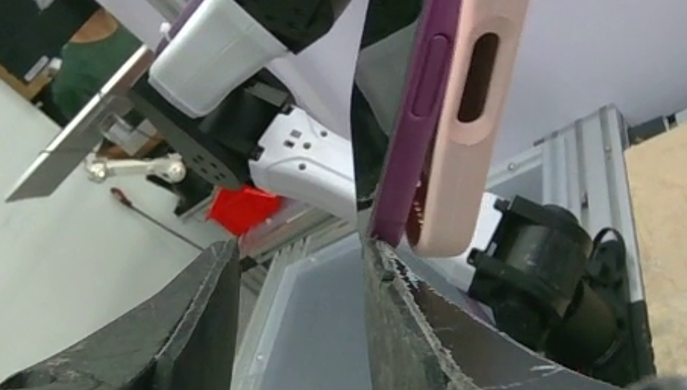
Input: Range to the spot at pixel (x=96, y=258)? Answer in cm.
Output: Roughly 281.3 centimeters.
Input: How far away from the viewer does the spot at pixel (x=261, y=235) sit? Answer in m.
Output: Roughly 1.319 meters.
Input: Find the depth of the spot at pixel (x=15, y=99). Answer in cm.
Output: Roughly 280.2 centimeters.
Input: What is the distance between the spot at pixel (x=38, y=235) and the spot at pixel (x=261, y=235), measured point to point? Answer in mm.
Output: Roughly 1723 millimeters.
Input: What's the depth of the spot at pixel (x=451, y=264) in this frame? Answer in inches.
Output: Roughly 19.5 inches.
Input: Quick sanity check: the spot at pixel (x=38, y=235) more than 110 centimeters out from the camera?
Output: Yep.
